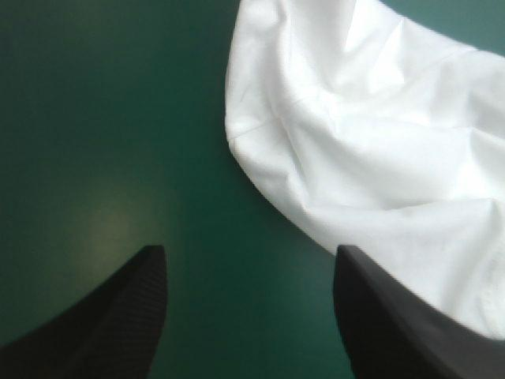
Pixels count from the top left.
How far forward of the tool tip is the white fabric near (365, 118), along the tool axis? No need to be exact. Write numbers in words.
Twelve centimetres
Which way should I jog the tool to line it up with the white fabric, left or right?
Right
